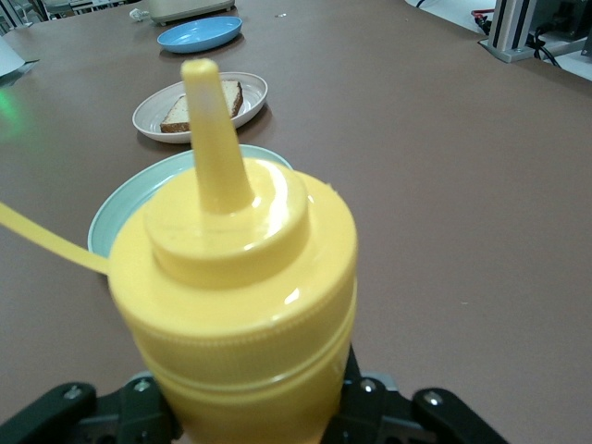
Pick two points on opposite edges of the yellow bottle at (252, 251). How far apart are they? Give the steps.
True size ≈ 5.7 cm
Endpoints: (112, 249), (356, 254)
Size in the image = √((356 − 112)² + (254 − 249)²) = 244 px
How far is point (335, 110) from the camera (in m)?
0.49
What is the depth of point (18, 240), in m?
0.38
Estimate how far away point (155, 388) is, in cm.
11.2
